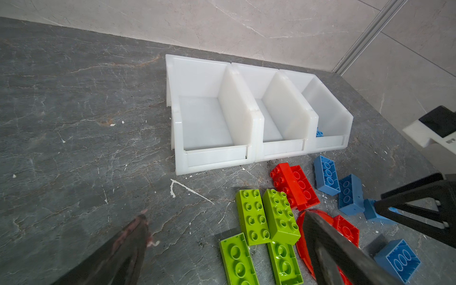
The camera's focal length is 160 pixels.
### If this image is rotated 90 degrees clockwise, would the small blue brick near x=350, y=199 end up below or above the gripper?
below

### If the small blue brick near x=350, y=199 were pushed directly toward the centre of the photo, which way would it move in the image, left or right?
left

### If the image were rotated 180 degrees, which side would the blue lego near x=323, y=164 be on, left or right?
left

